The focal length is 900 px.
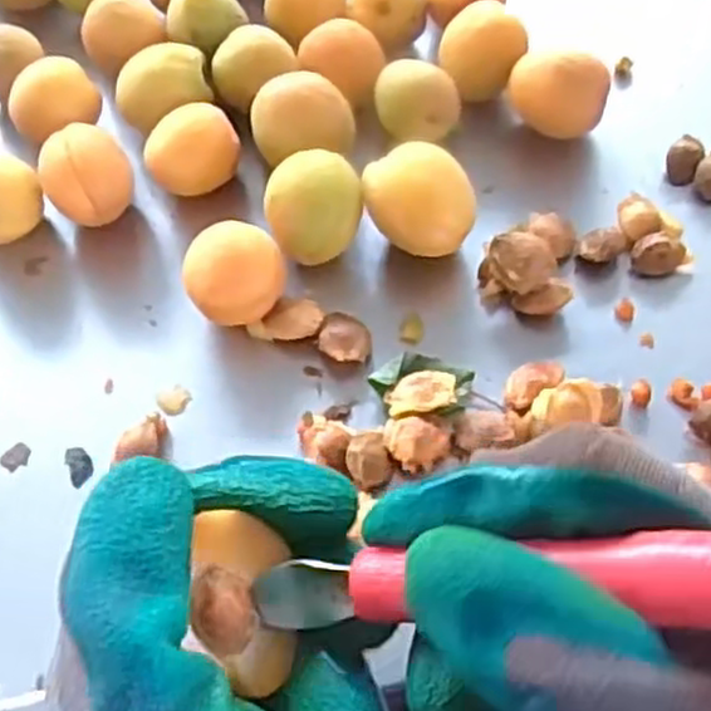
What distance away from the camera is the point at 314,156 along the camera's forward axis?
0.391 m

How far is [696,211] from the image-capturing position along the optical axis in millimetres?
427

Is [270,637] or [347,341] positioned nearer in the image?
[270,637]

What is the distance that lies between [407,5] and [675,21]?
14.8 centimetres

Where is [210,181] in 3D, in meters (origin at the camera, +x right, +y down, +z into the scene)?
(-0.068, -0.082, 0.422)

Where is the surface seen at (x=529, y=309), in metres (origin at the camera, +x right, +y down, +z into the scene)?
(0.075, -0.020, 0.390)

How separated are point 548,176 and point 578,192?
0.017m

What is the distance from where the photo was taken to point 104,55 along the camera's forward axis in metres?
0.459

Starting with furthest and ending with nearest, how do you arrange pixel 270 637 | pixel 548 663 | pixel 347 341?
pixel 347 341
pixel 270 637
pixel 548 663

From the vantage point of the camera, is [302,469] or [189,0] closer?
[302,469]

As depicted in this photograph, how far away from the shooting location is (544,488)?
0.597ft

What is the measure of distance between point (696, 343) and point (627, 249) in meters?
0.051

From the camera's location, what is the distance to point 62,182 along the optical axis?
397 mm

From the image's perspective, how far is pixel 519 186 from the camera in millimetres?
439

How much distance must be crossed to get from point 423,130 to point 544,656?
30.6 centimetres

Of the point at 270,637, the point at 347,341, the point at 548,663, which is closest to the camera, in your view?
the point at 548,663

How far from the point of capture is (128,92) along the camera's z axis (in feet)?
1.421

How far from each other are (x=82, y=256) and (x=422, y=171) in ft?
0.562

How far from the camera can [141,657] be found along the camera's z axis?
0.179 meters

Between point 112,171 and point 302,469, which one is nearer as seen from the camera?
point 302,469

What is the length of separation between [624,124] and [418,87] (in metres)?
0.113

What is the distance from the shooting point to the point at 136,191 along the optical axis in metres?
0.435

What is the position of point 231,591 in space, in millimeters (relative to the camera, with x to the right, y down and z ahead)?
(-28, 53, 206)
